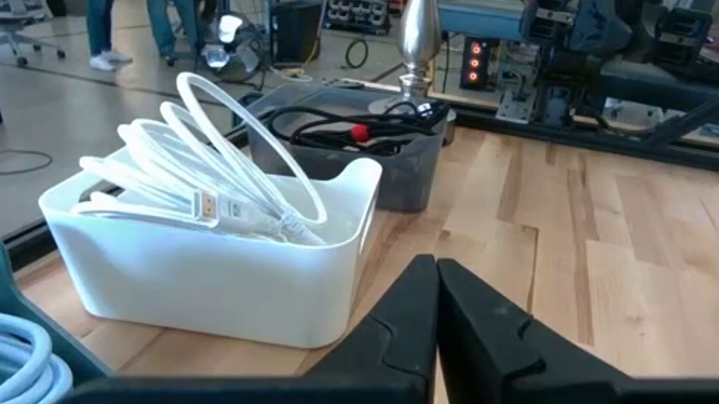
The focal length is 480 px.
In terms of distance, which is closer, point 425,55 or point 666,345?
point 666,345

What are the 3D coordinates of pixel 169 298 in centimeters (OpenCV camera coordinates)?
(-11.5, 5.8, 29.9)

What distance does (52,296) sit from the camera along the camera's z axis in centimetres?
31.2

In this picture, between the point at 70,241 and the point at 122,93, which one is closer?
the point at 70,241

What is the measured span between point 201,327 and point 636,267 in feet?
0.984

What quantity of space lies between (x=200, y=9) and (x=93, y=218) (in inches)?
145.81

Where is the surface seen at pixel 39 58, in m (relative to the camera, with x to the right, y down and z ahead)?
(-2.373, -1.068, 3.677)

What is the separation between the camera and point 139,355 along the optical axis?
27.2 centimetres

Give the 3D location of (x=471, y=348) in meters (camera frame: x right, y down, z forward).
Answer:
(0.017, 0.022, 0.072)

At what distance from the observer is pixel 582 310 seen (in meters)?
0.298

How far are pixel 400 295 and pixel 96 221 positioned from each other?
0.245 meters

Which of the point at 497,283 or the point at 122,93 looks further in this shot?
the point at 122,93

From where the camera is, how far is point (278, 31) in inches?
136.04

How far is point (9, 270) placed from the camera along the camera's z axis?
10.19 inches

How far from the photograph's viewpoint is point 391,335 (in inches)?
2.73

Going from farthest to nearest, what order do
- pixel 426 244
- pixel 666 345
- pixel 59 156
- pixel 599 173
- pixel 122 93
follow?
pixel 122 93, pixel 59 156, pixel 599 173, pixel 426 244, pixel 666 345

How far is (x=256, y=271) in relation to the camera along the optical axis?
278 mm

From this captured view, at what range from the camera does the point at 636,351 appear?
0.267m

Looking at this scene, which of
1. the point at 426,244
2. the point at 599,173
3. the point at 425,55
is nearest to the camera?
the point at 426,244

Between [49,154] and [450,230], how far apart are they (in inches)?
100.28

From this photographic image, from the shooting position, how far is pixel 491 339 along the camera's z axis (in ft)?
0.220

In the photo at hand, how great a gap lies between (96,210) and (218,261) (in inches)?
2.90

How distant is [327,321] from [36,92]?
3558 millimetres
